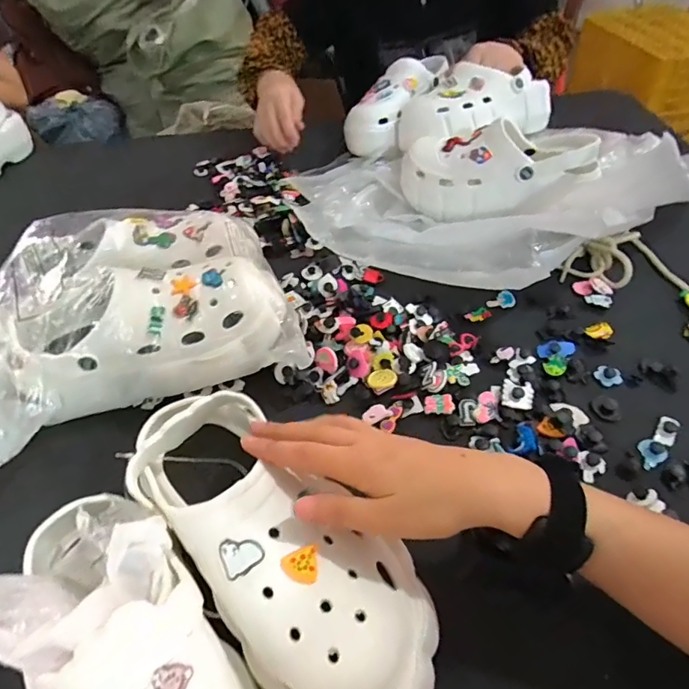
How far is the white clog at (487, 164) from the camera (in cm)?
62.6
